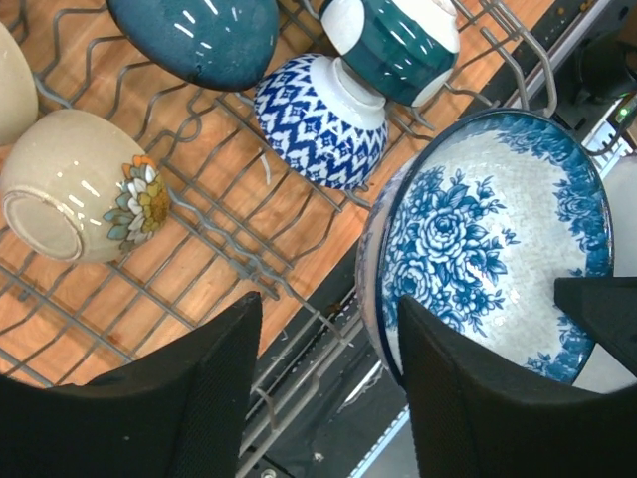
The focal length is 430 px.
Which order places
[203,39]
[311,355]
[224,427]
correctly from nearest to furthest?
[224,427], [203,39], [311,355]

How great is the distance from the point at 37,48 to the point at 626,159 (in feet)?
1.873

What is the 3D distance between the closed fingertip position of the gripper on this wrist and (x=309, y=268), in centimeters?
26.2

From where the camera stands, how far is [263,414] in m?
0.416

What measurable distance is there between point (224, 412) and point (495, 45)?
371 mm

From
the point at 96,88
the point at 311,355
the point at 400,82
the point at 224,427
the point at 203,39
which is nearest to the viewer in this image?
the point at 224,427

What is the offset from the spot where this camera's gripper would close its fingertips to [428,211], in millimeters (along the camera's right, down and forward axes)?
(44, -32, 33)

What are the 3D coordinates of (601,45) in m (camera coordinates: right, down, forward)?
(0.259, -0.177, 0.383)

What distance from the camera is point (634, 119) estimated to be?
441mm

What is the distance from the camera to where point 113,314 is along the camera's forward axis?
38.8 cm

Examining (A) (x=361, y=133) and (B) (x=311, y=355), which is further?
(B) (x=311, y=355)

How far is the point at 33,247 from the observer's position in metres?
0.304

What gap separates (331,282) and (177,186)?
16.7cm

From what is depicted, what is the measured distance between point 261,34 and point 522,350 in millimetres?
258

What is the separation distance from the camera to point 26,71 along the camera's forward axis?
296mm

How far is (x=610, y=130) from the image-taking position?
1.442 ft

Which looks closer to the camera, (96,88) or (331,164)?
(331,164)

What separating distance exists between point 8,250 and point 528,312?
403mm

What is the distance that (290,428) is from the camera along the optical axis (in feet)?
1.378

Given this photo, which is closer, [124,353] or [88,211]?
[88,211]

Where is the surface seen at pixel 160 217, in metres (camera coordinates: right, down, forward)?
(-0.119, -0.016, 0.327)

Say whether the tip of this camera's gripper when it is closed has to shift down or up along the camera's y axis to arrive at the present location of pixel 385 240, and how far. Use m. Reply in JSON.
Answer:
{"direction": "up", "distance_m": 0.020}

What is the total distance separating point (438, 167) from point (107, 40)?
1.071 feet

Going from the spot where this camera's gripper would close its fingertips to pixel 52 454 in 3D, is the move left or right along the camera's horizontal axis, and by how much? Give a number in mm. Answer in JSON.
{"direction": "left", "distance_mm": 28}

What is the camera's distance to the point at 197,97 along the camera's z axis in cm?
37.9

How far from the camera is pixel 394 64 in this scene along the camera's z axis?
302mm

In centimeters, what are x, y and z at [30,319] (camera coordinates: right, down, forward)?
(-25.2, 7.0, 37.8)
